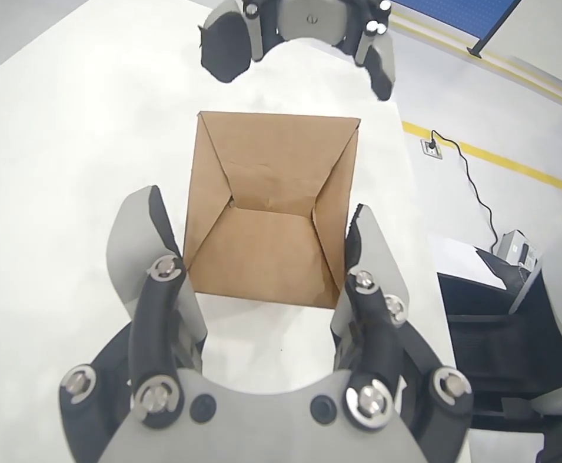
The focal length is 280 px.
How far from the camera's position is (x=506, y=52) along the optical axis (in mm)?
2696

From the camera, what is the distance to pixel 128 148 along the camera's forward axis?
30.3 centimetres

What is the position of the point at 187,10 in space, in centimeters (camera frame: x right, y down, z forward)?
(-17.7, -41.8, 48.4)

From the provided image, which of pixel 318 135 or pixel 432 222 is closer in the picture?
pixel 318 135

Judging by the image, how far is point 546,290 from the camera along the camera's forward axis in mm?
382

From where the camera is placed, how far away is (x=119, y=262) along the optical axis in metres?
0.092

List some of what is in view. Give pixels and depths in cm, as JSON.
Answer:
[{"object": "carton", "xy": [271, 160], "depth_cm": 12.2}]

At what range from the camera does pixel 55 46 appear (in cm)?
34.0

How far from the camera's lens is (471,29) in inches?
100.53

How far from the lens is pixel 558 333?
55.3 cm

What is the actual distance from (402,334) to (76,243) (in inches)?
10.42

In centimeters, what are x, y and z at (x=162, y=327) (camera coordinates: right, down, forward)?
(-3.2, 2.6, 7.5)

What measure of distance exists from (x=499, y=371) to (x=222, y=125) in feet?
2.512

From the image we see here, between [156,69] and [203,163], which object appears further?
[156,69]

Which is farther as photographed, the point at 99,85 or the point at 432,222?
the point at 432,222

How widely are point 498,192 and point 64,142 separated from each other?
1.988 metres

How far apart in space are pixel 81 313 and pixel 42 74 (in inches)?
12.42

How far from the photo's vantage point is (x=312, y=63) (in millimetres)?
529
